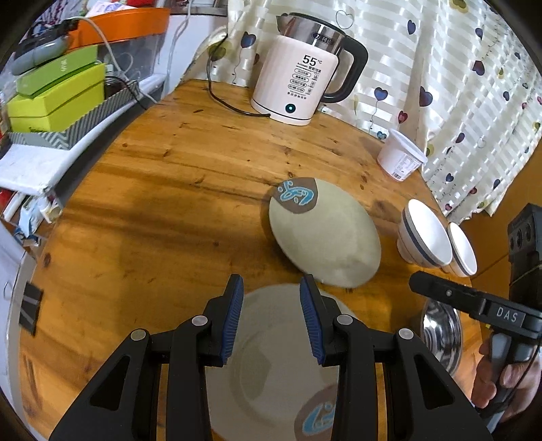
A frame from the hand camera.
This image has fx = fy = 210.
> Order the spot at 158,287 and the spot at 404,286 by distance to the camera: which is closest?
the spot at 158,287
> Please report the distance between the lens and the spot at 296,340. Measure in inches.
approximately 5.7 inches
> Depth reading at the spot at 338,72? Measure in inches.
approximately 15.1 inches
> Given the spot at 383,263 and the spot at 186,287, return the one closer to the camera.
the spot at 186,287
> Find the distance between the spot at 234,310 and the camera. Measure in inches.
approximately 3.7 inches
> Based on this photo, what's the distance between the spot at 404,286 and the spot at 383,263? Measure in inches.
approximately 1.9 inches
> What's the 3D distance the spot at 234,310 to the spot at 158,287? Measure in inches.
approximately 3.9 inches
